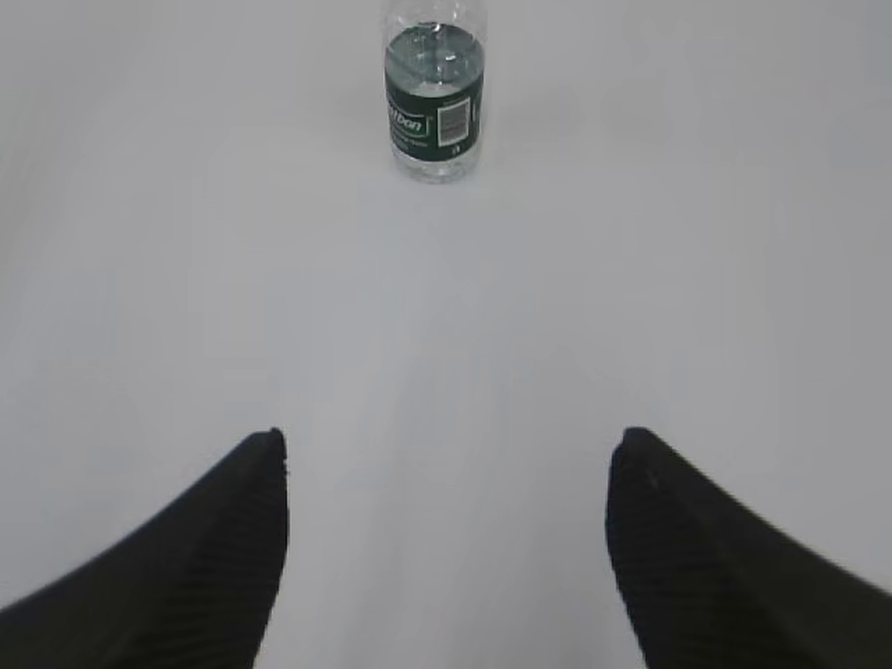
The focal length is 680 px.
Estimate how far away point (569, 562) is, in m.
0.33
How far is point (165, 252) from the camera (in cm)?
41.9
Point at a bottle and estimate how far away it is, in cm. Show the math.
Pixel: (436, 101)
Edge pixels: (385, 91), (482, 91)
Apparent size = 482 - 385 = 97 px
True size ≈ 5.6 cm
Depth = focal length * true size / apparent size = 680 * 5.6 / 97 = 39.3 cm
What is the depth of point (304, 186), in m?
0.45
